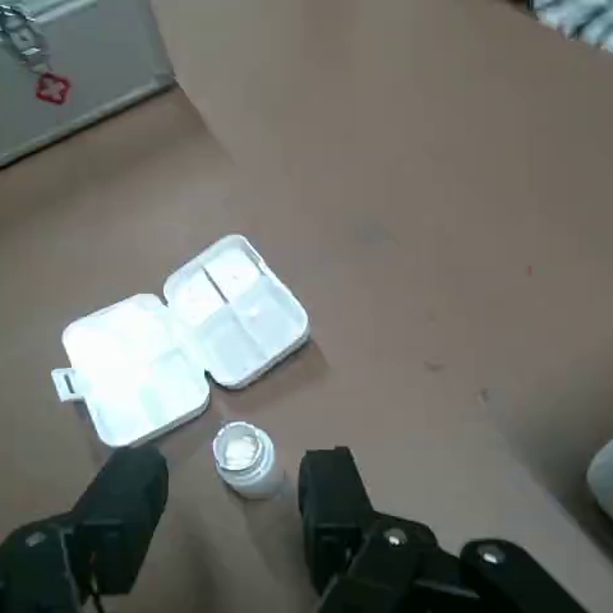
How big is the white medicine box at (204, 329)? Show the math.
Physical size ≈ 15.4 cm
Opposite edges: (80, 399), (284, 285)
Size in pixels = √((284 − 80)² + (399 − 285)²) = 234 px
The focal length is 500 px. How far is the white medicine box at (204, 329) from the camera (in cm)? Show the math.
Distance = focal length × physical size / size in pixels = 500 × 15.4 / 234 = 32.9 cm
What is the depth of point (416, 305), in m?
0.345
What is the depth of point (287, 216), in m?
0.414
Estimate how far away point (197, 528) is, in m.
0.290
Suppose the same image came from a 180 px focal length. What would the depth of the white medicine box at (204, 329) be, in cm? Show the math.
Distance = focal length × physical size / size in pixels = 180 × 15.4 / 234 = 11.8 cm
